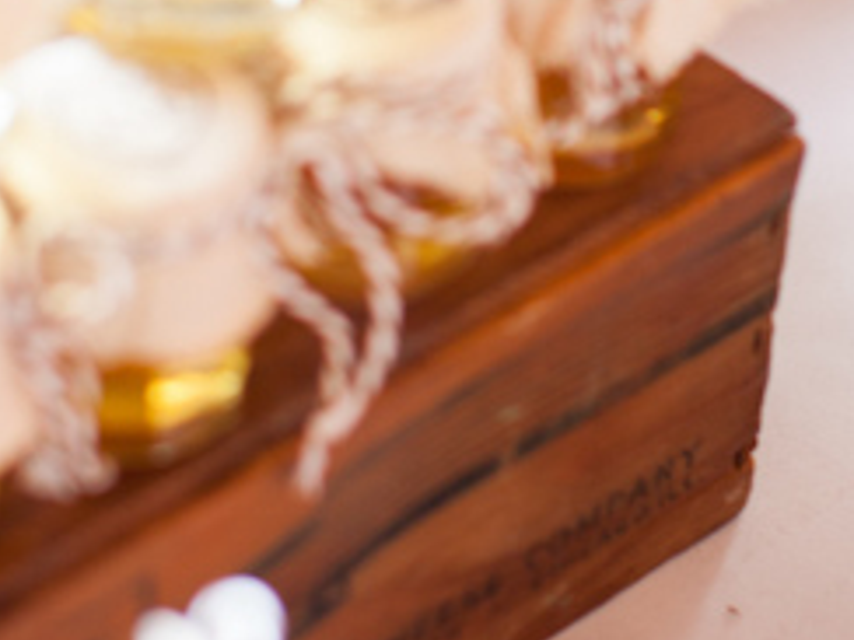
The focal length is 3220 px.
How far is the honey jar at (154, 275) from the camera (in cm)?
66.9
